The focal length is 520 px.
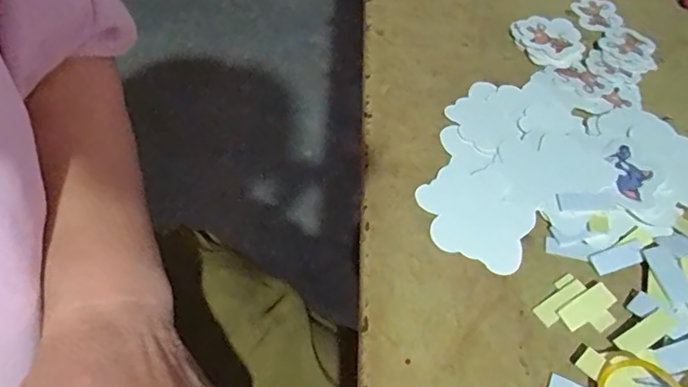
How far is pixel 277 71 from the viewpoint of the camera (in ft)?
5.001

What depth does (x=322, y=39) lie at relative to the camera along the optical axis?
1544mm

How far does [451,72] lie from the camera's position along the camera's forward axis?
0.324 metres

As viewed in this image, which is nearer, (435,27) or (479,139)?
(479,139)

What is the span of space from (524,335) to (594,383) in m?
0.032

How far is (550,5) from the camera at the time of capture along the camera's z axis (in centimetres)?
38.3

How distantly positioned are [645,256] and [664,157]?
0.230 ft

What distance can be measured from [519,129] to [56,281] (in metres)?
0.250

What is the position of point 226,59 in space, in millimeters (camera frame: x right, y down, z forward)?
(-342, -390, 1560)

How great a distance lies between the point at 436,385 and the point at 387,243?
69 mm

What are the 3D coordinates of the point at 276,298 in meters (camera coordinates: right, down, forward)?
(-0.045, 0.070, 0.348)

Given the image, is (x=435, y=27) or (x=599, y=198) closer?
(x=599, y=198)

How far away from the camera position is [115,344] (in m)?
0.219

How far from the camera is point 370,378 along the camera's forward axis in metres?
0.207

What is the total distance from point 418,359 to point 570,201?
117mm

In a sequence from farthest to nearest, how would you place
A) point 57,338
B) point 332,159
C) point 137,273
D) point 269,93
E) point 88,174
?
1. point 269,93
2. point 332,159
3. point 88,174
4. point 137,273
5. point 57,338

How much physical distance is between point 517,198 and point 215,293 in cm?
19.8

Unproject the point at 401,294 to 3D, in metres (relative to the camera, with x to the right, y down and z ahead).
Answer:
(0.026, 0.045, 0.231)

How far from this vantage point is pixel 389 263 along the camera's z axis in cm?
24.0

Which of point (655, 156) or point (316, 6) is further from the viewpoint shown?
point (316, 6)

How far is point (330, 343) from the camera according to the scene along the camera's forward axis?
31.6 cm

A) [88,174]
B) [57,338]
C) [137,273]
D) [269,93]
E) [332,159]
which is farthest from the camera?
[269,93]

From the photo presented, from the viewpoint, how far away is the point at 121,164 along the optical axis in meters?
0.305
